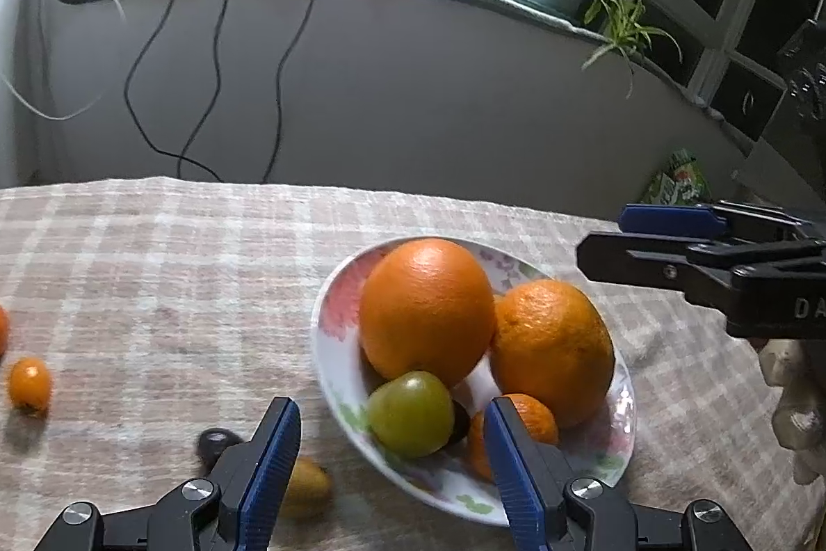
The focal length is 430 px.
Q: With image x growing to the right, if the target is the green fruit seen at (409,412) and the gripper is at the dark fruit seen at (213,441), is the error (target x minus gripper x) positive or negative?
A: positive
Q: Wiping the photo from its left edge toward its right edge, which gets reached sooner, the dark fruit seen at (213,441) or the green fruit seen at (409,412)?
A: the dark fruit
